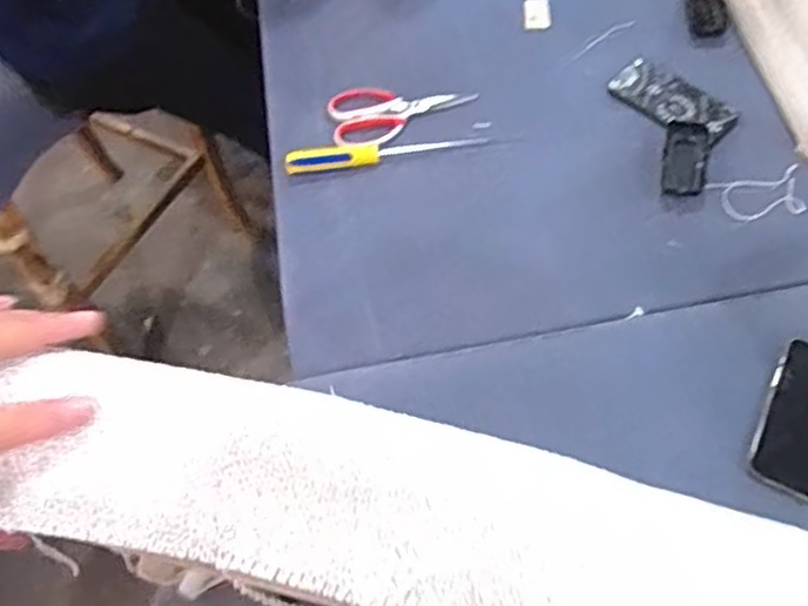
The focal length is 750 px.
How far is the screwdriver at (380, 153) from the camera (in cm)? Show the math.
Edge pixels: (284, 163), (509, 142)
Physical span across the view ≈ 28.4 cm
Apparent span = √((509 − 284)² + (163 − 142)²) = 226 px
Distance from the camera = focal length × physical span ÷ apparent span = 750 × 28.4 ÷ 226 = 94.2 cm
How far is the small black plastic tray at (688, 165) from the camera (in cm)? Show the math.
Edge pixels: (691, 123), (678, 199)
Physical span across the view ≈ 9.6 cm
Apparent span = √((691 − 678)² + (199 − 123)²) = 77 px
Distance from the camera = focal length × physical span ÷ apparent span = 750 × 9.6 ÷ 77 = 93.5 cm
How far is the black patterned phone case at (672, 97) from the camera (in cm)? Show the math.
Edge pixels: (620, 72), (725, 135)
Physical span across the view ≈ 16.3 cm
Apparent span = √((725 − 620)² + (135 − 72)²) = 122 px
Distance from the camera = focal length × physical span ÷ apparent span = 750 × 16.3 ÷ 122 = 100.2 cm
